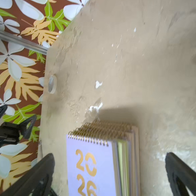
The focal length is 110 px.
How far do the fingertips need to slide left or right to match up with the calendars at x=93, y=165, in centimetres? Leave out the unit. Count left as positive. +2.8
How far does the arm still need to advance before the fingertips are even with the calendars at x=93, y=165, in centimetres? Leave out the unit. 6.4
